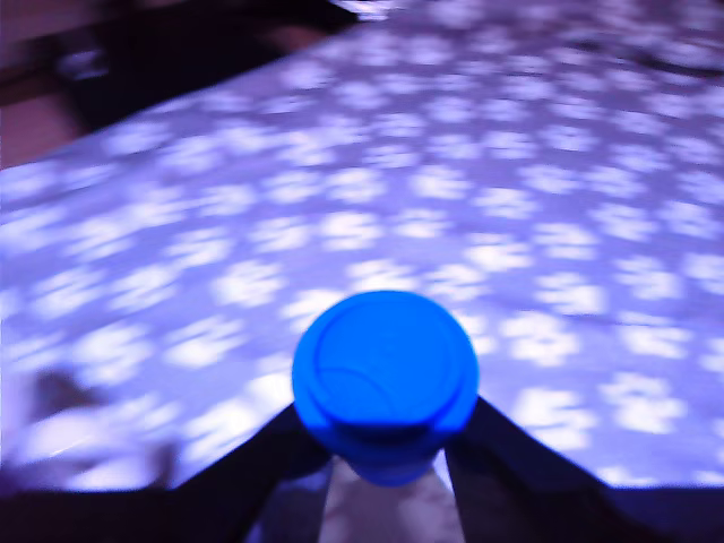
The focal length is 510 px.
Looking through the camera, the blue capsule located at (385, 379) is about 89 millimetres away.
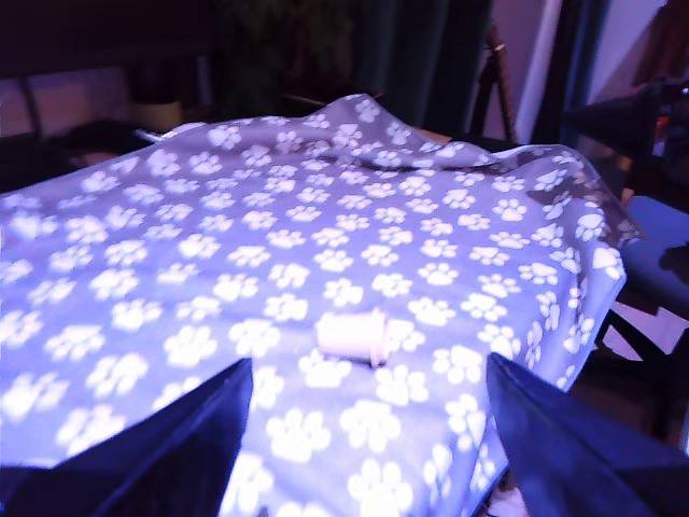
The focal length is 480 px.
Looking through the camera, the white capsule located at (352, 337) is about 315 millimetres away.
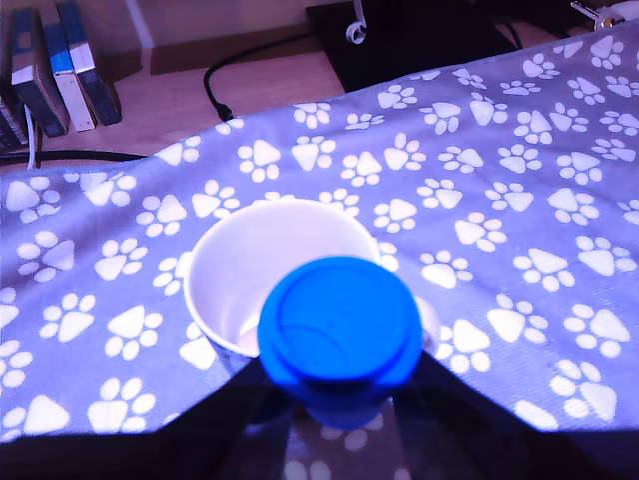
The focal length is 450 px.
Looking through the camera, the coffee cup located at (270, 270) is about 232 millimetres away.
